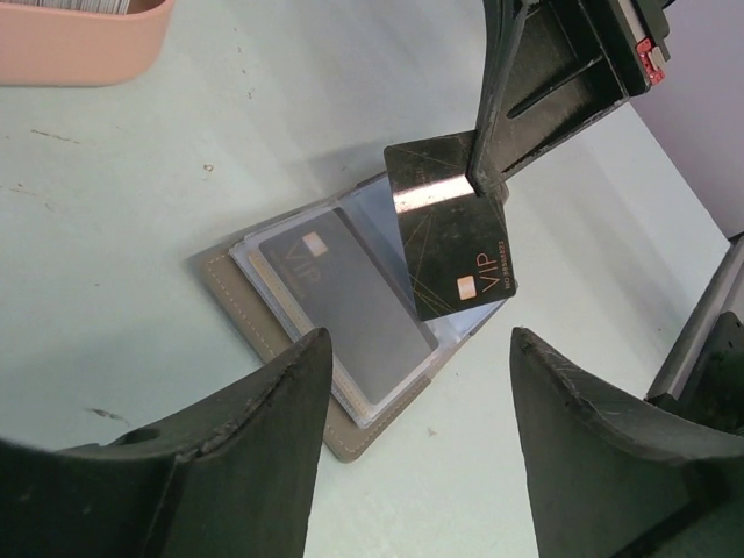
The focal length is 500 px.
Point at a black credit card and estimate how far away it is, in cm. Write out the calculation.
Position in the image: (452, 220)
Opposite edges: (436, 138), (469, 307)
Size in the image = sqrt((469 - 436)^2 + (307 - 138)^2) = 172 px
True size ≈ 8.3 cm
Distance from the camera = focal length * true size / size in the image = 500 * 8.3 / 172 = 24.1 cm
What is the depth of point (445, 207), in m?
0.235
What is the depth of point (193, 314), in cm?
19.7
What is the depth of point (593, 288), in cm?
37.1
